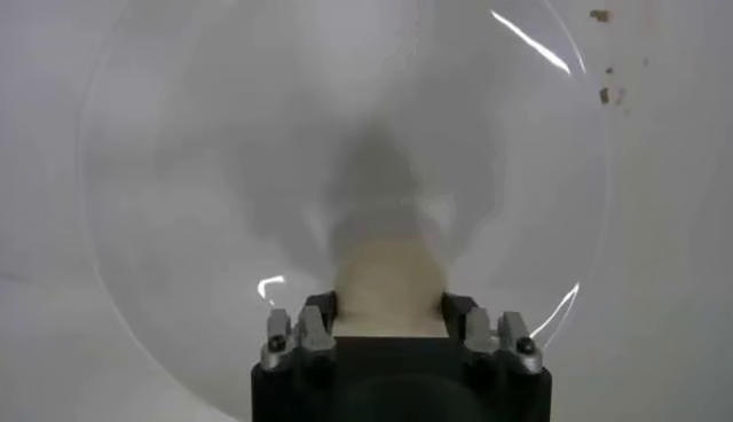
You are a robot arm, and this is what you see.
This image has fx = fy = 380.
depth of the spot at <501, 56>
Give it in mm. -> 242mm.
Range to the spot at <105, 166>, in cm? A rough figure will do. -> 21cm.
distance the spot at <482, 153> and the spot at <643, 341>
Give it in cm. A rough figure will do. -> 18cm.
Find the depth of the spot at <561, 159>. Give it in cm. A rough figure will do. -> 25cm.
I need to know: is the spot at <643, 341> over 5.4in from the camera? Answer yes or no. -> Yes.
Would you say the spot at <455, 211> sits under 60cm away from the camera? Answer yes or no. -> Yes.
